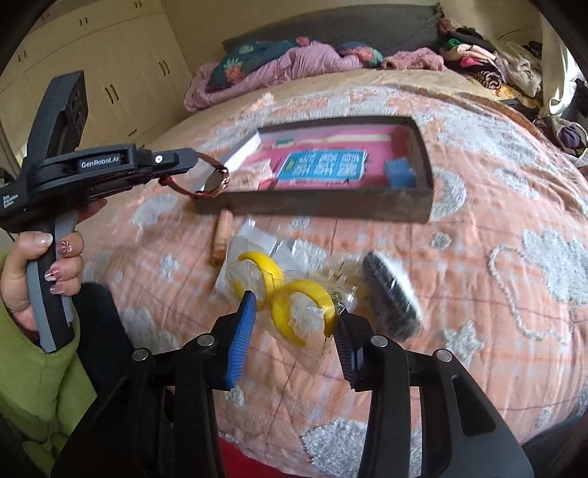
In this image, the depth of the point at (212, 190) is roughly 8.6 in.
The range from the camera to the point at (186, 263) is 10.0 in.
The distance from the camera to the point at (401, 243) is 7.5 in.
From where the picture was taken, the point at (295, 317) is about 4.6 in away.
